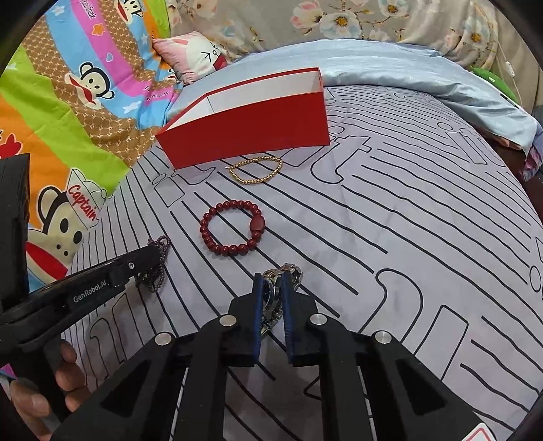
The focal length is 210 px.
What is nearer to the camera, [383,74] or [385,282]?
[385,282]

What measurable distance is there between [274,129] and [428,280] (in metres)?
0.209

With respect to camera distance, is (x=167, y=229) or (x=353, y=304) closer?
(x=353, y=304)

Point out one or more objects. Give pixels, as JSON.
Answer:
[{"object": "gold bead bracelet", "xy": [255, 171]}, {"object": "silver watch", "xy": [278, 273]}, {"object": "light blue satin sheet", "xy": [407, 68]}, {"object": "red bead bracelet", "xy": [232, 232]}, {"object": "colourful cartoon blanket", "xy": [68, 119]}]

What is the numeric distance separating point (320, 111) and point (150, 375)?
0.786 feet

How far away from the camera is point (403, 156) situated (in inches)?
7.26

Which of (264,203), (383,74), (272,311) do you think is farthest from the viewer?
(383,74)

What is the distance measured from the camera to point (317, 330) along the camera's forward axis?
0.233 feet

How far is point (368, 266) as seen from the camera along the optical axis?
131 mm

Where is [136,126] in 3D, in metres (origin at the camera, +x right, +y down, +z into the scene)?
(-0.382, -0.287, 0.450)

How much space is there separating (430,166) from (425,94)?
32.3 cm

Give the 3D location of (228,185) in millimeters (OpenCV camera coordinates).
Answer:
(-48, -47, 224)

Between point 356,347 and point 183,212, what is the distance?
210 millimetres

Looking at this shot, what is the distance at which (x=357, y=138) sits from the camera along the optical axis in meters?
0.222

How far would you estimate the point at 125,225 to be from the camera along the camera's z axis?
0.788 ft

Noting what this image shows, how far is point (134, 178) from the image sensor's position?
0.323m

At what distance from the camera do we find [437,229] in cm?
12.8

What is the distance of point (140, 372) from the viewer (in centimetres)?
4.8
